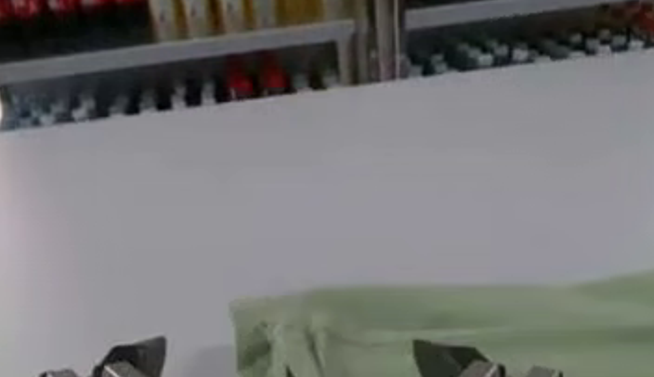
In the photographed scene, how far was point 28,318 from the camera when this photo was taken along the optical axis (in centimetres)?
34.0

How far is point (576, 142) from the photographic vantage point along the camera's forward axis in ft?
1.685

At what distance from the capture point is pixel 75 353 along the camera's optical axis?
31.1 cm

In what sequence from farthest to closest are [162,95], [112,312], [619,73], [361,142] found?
[162,95], [619,73], [361,142], [112,312]

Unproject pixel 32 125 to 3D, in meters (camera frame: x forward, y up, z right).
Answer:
(1.350, 0.147, -0.683)

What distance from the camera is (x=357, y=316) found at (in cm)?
32.3

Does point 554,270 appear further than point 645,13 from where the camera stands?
No

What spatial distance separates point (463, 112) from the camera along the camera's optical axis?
58.7 cm

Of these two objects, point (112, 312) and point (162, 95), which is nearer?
point (112, 312)

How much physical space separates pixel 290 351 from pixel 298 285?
0.071m

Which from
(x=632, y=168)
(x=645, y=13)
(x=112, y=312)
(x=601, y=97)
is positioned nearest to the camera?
(x=112, y=312)

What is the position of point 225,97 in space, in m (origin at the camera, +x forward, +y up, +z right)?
(1.428, 0.213, -0.241)

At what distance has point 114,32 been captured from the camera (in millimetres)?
1286

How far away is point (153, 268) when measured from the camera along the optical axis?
38.0 centimetres

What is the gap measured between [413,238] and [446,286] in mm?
61

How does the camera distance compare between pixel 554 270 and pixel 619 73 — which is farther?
pixel 619 73

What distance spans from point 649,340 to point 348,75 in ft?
3.954

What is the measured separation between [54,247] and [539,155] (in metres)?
0.370

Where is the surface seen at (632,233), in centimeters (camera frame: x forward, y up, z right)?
(39.1, -2.7, 18.2)

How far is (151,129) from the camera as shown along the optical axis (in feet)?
1.971

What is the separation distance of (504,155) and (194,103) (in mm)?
1036

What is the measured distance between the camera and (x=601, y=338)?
0.979 feet

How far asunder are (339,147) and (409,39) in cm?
115.4
